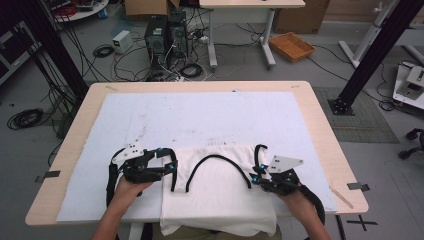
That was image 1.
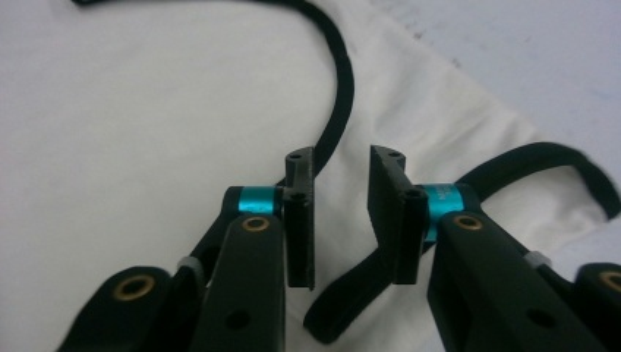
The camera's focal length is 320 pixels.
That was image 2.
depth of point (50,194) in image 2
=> 12.7 centimeters.
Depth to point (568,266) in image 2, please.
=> 13.2 centimeters.
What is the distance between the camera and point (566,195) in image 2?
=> 15.0 centimeters.
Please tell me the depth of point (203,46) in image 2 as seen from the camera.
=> 18.4 centimeters.
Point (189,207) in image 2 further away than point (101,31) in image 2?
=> No.
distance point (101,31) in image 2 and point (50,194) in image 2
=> 10.8 centimeters.
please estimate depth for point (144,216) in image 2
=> 12.5 centimeters.
